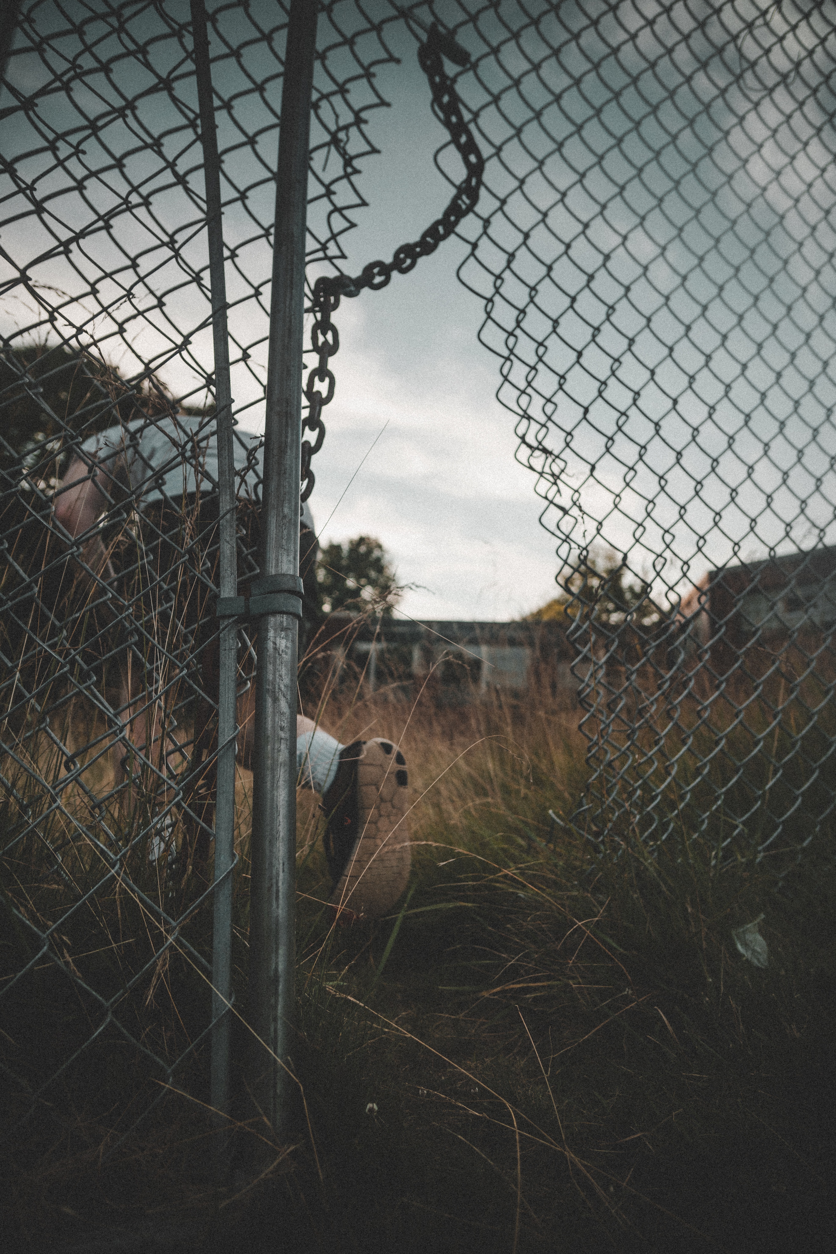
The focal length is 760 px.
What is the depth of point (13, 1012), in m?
0.871
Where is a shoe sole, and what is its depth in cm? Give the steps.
Location: (376, 838)
Endpoints: (366, 918), (387, 740)
Size in the image = sqrt((387 - 366)**2 + (918 - 740)**2) = 179 px
Physical size ~ 28.8 cm
Distance from the camera = focal length * physical size / size in the image = 760 * 28.8 / 179 = 122.3 cm
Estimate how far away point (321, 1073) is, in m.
0.870
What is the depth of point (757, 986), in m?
1.040
